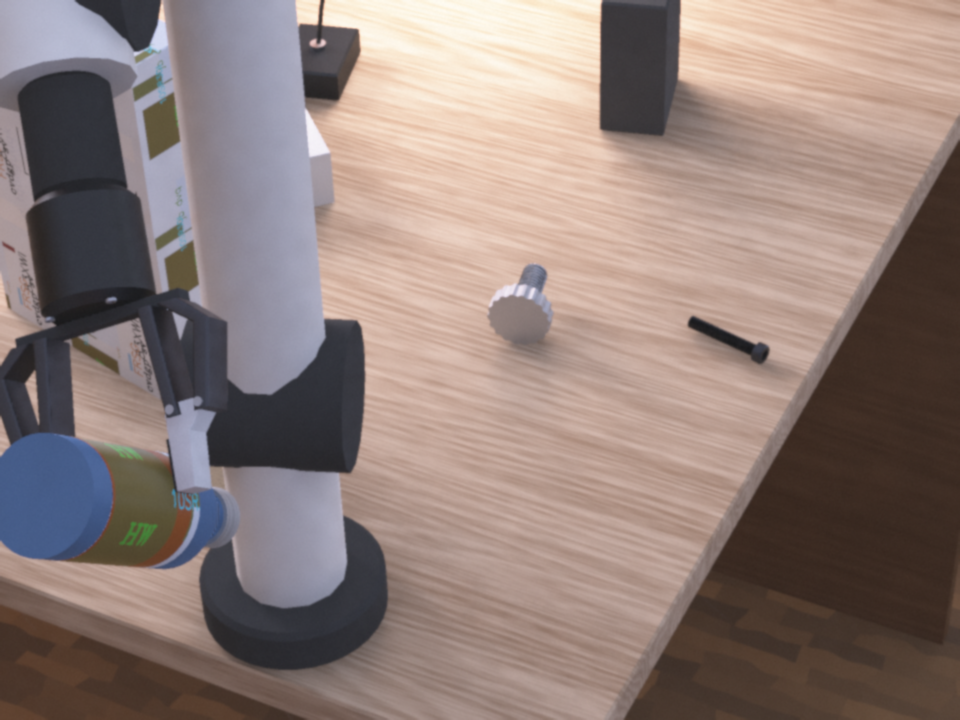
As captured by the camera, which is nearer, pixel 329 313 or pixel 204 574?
pixel 204 574

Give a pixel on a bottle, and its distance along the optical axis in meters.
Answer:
(105,505), 0.996 meters

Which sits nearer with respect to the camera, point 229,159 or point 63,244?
point 63,244

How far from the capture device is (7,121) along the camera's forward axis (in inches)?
64.14

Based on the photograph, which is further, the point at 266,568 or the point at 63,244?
the point at 266,568

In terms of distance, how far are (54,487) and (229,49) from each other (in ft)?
1.02

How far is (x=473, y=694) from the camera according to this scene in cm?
146.7

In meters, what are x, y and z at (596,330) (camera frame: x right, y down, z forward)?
(0.088, -0.022, 1.740)

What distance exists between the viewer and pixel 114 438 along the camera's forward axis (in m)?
1.66

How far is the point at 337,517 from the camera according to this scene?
1.46 metres

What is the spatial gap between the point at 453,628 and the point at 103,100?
0.54 m

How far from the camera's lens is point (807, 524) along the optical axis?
2610 millimetres

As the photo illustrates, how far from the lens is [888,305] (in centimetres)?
236.6

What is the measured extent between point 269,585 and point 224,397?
427 mm

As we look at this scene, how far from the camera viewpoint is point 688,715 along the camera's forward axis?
100.78 inches

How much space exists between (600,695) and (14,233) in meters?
0.58

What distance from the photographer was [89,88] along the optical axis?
3.588 feet

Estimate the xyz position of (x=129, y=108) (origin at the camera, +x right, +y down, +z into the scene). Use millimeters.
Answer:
(-230, -165, 1513)
